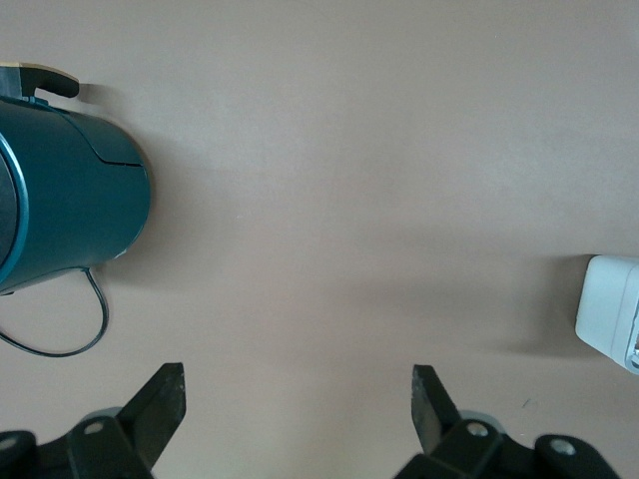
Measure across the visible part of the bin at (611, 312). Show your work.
True size ≈ 14.6 cm
Edges: (607, 256), (607, 356)
Size in the image = 356 − 256 = 100 px
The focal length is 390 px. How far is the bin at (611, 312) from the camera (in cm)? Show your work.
Distance from the camera = focal length × true size / size in the image = 390 × 14.6 / 100 = 56.9 cm
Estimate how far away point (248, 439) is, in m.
0.666
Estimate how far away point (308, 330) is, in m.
0.636
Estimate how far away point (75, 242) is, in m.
0.445
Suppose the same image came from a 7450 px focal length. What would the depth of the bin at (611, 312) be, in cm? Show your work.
Distance from the camera = focal length × true size / size in the image = 7450 × 14.6 / 100 = 1087.7 cm
